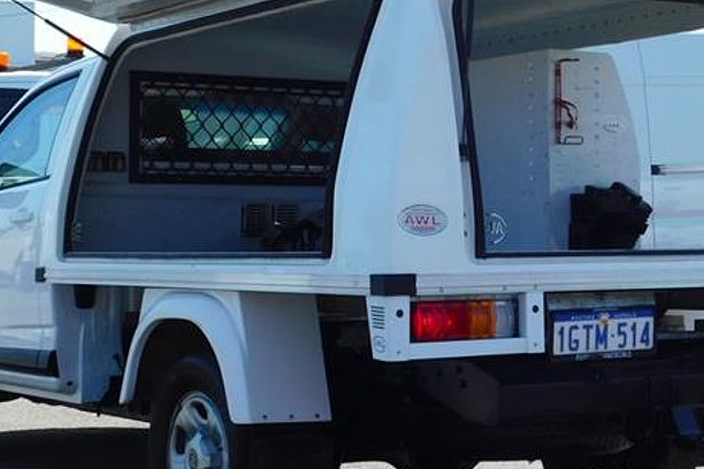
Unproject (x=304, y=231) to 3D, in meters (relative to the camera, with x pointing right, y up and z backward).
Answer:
(-0.23, 0.01, -7.93)

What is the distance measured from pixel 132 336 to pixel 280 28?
5.35 feet

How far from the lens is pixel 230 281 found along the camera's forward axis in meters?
5.84

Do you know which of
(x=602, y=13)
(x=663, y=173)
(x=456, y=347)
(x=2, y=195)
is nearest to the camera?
(x=456, y=347)

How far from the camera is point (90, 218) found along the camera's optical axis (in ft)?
25.5

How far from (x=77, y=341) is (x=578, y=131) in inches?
93.2

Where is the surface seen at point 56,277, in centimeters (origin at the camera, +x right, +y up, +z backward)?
(-128, -19, -720)

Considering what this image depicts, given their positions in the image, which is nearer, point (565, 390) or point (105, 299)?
point (565, 390)

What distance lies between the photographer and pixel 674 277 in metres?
5.67

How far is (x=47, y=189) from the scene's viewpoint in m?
7.46

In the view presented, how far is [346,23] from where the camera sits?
7.45 m

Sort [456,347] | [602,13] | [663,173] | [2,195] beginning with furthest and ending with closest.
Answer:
[663,173] → [2,195] → [602,13] → [456,347]

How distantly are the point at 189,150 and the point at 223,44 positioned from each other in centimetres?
56

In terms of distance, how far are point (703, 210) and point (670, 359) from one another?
22.9 ft

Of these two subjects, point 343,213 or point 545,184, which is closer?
point 343,213

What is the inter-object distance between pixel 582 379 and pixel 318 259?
96cm

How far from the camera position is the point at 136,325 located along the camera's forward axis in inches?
277

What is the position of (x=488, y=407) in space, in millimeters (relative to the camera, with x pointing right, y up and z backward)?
(427, -542, -5144)

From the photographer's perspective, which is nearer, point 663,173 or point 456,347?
point 456,347

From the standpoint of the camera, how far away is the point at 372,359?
5967mm

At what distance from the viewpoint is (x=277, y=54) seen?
8.12 metres

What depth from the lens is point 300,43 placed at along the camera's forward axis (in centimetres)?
799

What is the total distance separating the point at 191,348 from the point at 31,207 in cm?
155
